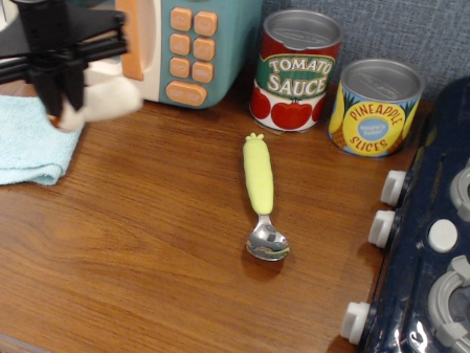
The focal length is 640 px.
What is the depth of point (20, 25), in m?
0.41
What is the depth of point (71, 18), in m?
0.42
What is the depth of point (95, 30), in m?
0.41
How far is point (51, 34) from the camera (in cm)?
39.6
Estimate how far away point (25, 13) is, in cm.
37.7
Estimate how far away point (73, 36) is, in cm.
40.8
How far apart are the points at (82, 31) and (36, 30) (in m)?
0.03
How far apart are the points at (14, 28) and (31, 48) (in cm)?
2.5
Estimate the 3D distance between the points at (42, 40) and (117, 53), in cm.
5.8
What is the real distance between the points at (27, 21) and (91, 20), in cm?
4.9
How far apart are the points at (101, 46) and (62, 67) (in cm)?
3.0
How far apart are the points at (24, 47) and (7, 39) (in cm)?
1.4
